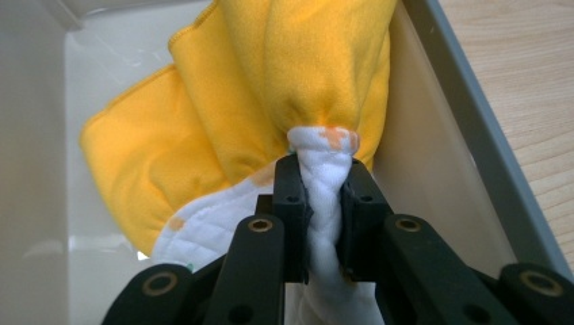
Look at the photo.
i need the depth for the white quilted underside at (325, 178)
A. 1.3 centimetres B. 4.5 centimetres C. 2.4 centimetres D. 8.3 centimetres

D. 8.3 centimetres

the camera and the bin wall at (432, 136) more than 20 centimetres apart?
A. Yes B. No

B. No

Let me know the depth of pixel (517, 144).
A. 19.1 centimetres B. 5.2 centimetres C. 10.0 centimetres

A. 19.1 centimetres

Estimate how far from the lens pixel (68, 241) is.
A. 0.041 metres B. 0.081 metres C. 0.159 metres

C. 0.159 metres

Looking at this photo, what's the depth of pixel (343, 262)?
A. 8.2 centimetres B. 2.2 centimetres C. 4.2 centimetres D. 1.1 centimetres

A. 8.2 centimetres

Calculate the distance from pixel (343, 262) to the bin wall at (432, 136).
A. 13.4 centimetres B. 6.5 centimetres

B. 6.5 centimetres

